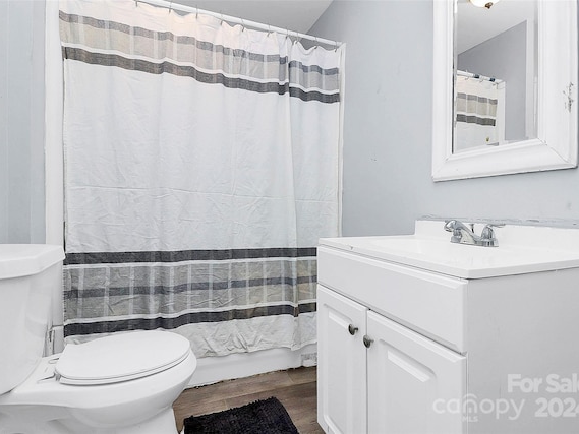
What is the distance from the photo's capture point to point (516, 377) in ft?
2.38

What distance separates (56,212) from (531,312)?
178 centimetres

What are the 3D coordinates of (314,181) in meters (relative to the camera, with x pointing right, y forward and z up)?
(0.15, 1.98, 0.22)

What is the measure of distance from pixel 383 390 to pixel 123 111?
5.22 feet

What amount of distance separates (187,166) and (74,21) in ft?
2.62

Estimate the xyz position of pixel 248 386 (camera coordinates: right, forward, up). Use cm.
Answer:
(-22, 176, -91)

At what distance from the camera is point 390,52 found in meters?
1.62

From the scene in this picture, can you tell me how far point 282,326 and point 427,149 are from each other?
123 cm

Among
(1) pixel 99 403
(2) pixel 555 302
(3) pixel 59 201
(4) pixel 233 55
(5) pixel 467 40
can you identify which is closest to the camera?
(2) pixel 555 302

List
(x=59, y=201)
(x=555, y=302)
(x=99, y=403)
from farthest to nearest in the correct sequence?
(x=59, y=201) > (x=99, y=403) > (x=555, y=302)

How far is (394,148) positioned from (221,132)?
0.90 m

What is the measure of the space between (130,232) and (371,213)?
1236mm

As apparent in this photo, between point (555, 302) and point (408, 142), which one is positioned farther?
point (408, 142)

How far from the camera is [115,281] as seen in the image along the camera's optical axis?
1.58 metres

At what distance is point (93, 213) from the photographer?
5.01 feet

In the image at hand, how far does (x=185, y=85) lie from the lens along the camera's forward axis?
1676 mm

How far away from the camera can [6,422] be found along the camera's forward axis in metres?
1.00

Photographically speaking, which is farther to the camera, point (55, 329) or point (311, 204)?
point (311, 204)

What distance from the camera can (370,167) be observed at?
1778 millimetres

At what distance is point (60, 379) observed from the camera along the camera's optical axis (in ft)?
3.34

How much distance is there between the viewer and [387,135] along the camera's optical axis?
5.40 ft

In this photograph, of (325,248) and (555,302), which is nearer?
(555,302)

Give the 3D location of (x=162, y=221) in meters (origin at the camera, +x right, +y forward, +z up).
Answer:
(-0.64, 1.65, -0.02)
